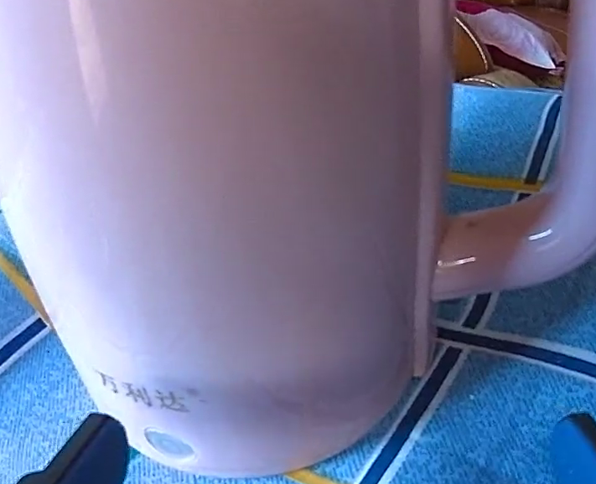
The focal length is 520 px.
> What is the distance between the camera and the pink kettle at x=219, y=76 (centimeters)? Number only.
8.7
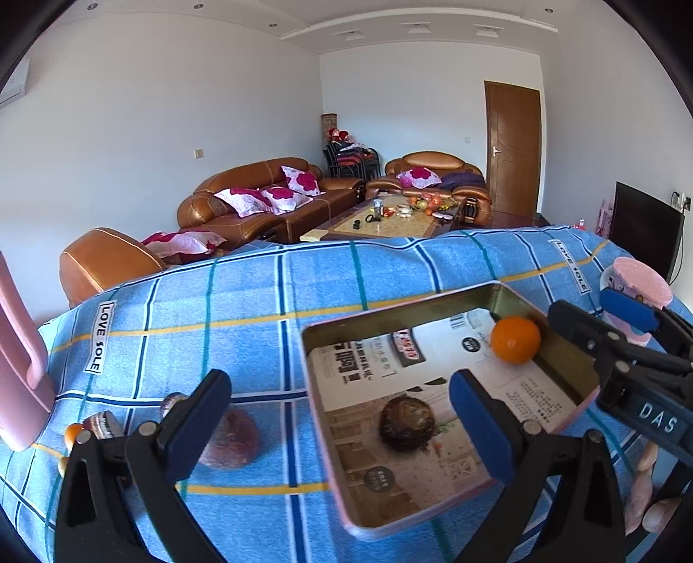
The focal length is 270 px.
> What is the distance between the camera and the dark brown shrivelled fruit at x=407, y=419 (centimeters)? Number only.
14.7
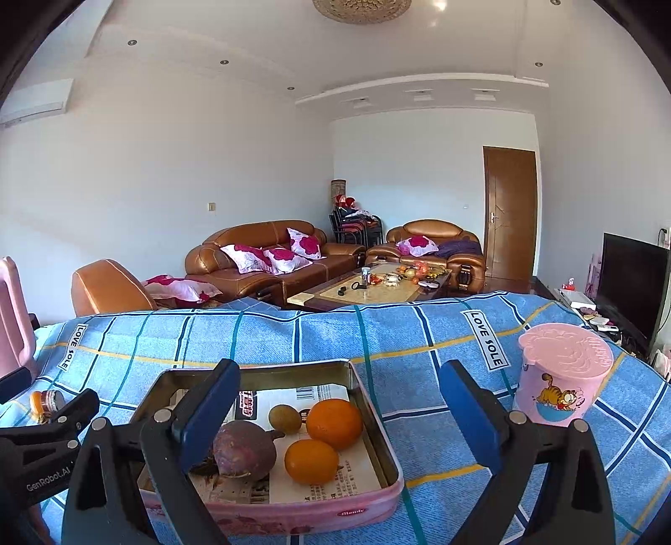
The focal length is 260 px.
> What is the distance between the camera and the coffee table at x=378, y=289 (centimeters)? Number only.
166.5
